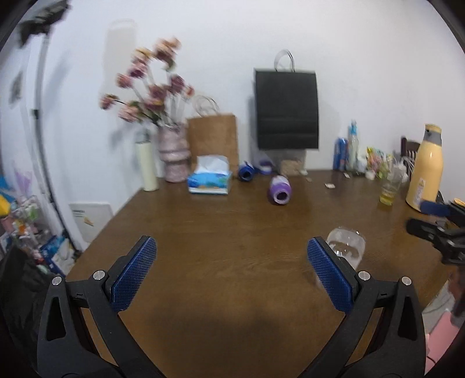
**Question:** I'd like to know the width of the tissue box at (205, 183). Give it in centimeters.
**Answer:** 7.0 cm

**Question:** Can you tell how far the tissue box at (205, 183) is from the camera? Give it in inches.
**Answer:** 22.9 in

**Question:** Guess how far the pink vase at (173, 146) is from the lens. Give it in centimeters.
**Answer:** 65.8 cm

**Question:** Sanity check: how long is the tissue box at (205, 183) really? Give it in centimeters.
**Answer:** 14.4 cm

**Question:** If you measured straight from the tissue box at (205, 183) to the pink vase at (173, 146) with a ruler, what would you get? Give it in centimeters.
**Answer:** 21.4 cm

